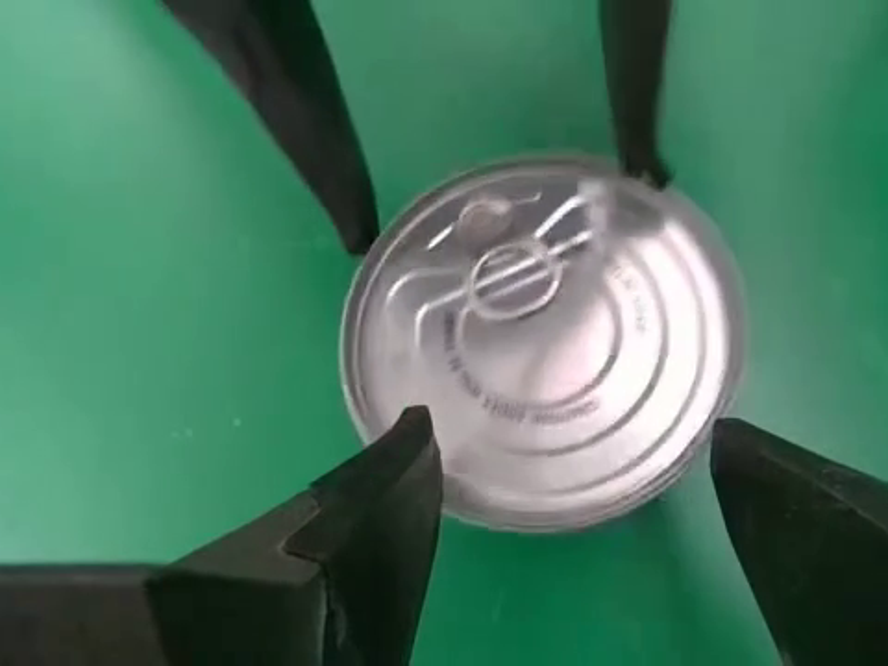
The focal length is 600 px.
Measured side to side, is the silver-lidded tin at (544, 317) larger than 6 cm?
Yep.
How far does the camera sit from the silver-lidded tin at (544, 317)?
13.2 cm.
